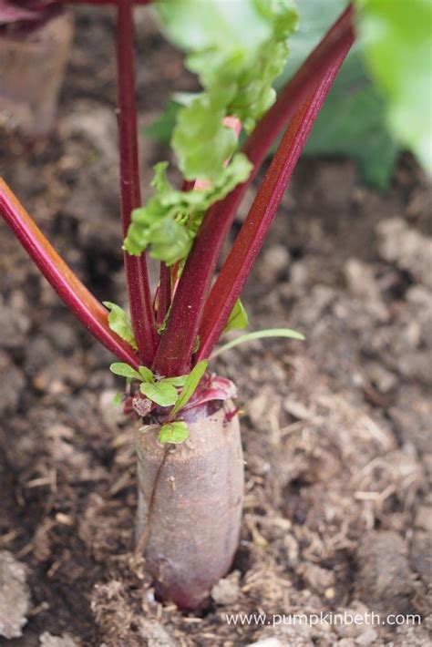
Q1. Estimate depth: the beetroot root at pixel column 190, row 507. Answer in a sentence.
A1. I'd say 532 millimeters.

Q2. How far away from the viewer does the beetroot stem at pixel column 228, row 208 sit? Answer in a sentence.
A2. That's 442 millimeters.

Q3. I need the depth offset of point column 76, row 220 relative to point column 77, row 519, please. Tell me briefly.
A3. By about 138 millimeters.

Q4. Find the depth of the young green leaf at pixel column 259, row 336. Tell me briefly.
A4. Depth: 528 millimeters.

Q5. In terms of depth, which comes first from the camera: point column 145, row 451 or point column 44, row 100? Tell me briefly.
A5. Point column 145, row 451, it seems.

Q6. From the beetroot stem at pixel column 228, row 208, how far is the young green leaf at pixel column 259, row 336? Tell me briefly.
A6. roughly 98 millimeters

